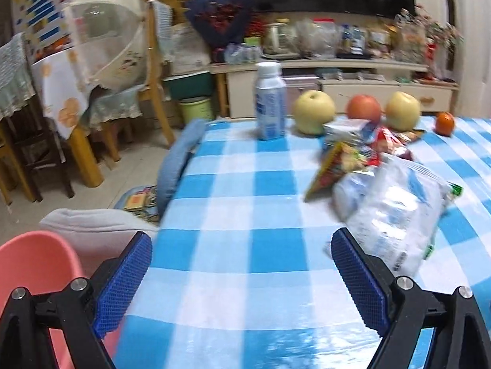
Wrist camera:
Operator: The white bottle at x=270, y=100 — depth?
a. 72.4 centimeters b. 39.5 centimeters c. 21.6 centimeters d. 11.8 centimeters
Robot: b
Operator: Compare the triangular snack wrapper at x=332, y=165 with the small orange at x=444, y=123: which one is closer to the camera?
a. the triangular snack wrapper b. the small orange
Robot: a
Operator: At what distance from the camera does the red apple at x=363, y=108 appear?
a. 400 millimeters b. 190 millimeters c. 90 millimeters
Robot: a
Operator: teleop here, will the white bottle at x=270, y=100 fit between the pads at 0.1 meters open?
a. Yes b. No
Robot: a
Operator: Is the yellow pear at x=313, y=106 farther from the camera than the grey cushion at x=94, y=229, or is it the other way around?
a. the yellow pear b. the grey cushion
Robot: a
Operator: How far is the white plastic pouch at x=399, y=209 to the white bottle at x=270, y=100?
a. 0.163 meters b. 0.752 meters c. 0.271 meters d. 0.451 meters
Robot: c
